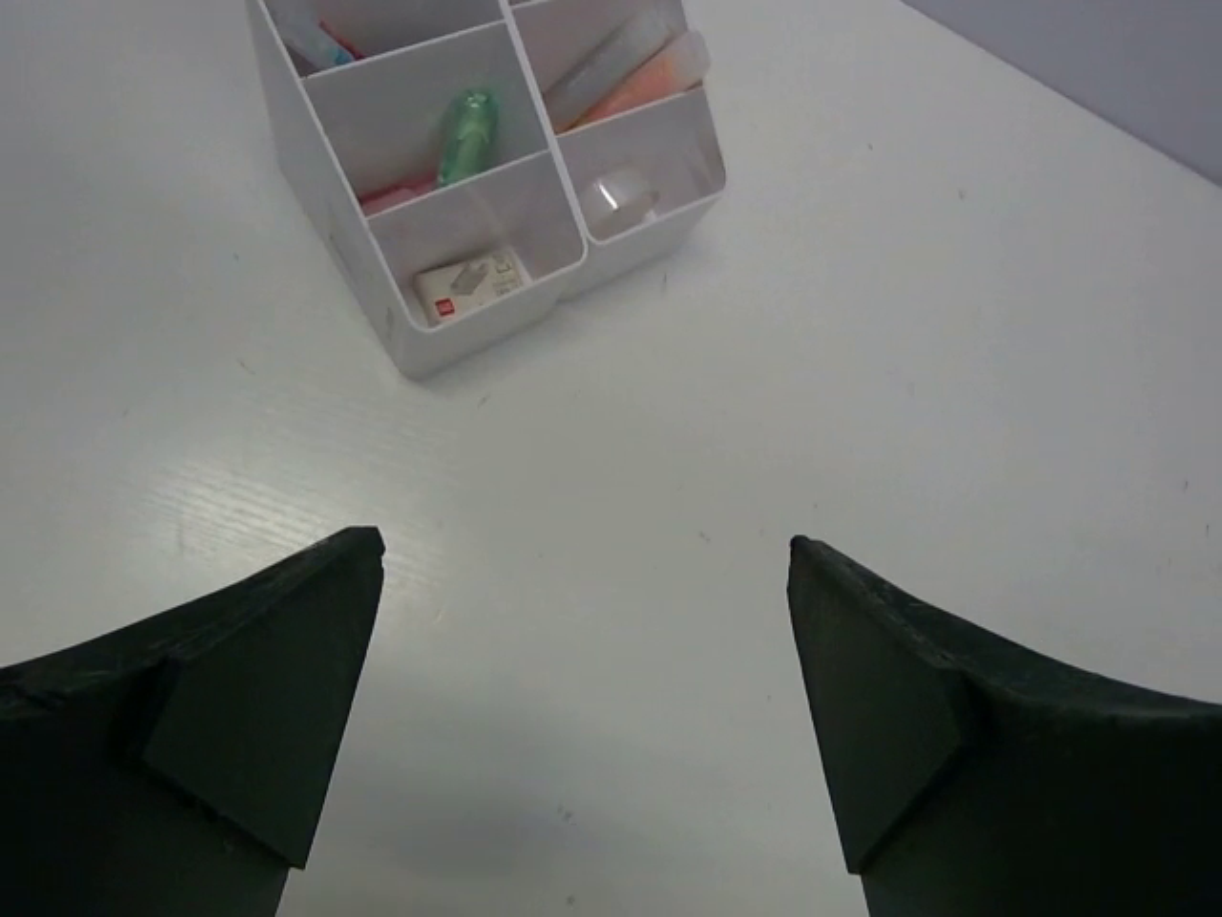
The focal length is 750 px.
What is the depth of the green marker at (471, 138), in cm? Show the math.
Physical span: about 2.2 cm
Endpoints: (446, 135), (493, 142)
Span in pixels = sqrt((493 - 446)^2 + (142 - 135)^2) = 48 px
Depth = focal length * physical span / span in pixels = 750 * 2.2 / 48 = 34.4 cm
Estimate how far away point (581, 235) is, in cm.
34.8
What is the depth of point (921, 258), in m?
0.52
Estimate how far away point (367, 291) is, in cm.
35.2
